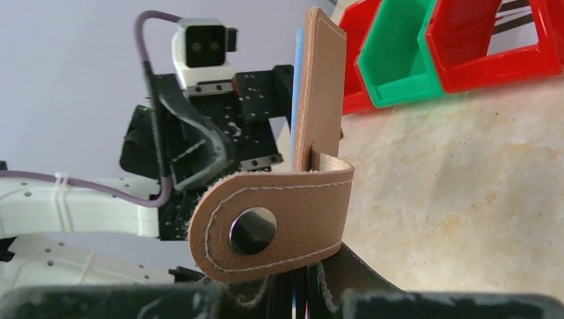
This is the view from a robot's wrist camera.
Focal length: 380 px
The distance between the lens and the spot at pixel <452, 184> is 0.371 m.
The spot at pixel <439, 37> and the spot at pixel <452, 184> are 0.152 m apart.
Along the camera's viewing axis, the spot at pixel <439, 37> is 0.378 m out.
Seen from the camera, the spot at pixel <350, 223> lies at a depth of 0.494 m.
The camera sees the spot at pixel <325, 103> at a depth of 0.111 m.
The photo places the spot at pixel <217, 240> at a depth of 0.069 m.
